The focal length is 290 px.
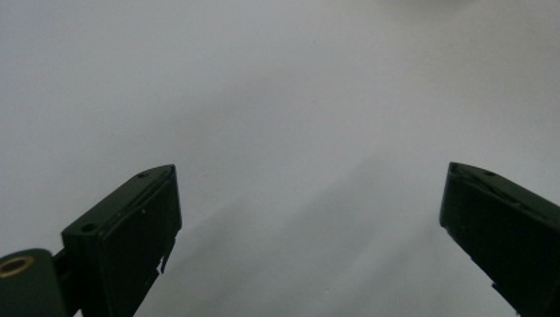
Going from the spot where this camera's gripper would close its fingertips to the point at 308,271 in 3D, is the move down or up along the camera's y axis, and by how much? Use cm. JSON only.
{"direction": "down", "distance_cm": 3.7}

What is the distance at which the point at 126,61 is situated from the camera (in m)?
0.164

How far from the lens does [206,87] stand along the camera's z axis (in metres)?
0.157

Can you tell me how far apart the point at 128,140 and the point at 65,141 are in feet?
0.098

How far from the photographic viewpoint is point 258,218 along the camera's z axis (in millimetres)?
123

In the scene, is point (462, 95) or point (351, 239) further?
point (462, 95)

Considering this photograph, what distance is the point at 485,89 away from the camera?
0.164 m

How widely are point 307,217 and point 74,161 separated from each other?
110 millimetres

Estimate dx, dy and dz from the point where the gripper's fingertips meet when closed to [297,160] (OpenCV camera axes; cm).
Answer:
(-0.1, -0.7, 2.4)

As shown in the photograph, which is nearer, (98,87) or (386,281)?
(386,281)

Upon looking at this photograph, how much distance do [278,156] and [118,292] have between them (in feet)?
0.289

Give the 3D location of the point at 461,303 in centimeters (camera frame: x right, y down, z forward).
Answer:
(7.0, 5.6, 10.9)

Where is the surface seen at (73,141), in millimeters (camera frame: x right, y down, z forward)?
(-100, -8, 137)

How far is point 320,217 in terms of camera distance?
124 millimetres

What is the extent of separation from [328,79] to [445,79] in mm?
70

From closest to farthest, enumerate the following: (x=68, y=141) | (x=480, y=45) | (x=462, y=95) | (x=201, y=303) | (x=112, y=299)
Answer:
(x=112, y=299) < (x=201, y=303) < (x=68, y=141) < (x=462, y=95) < (x=480, y=45)

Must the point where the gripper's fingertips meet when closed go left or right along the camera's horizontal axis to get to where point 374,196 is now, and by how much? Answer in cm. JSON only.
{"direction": "right", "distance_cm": 3.3}

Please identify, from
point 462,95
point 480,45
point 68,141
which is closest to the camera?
point 68,141

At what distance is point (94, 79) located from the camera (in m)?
0.157

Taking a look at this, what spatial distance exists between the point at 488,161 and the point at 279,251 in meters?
0.112

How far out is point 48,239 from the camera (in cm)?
11.5

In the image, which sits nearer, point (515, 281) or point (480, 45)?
point (515, 281)

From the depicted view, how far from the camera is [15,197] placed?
12.3 centimetres

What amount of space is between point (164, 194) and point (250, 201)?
0.168 ft

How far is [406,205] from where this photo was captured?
0.420 ft

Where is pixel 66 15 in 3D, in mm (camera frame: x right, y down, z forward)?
(-137, -92, 182)

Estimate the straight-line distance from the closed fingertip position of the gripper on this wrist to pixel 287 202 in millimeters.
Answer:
19
